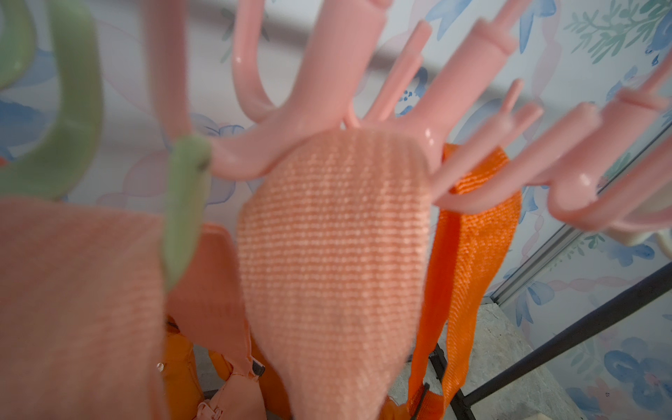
### Which one's further back, pixel (579, 330) or pixel (596, 243)?
pixel (596, 243)

### Distance from camera to pixel (118, 70): does it exceed 5 inches? Write 1 for yes and 0 for no.
1

### Pixel (540, 39) vs pixel (586, 405), which is nearer the lens?
pixel (540, 39)

### Find which of pixel (508, 394) and pixel (225, 124) lies farther from the camera.
pixel (508, 394)

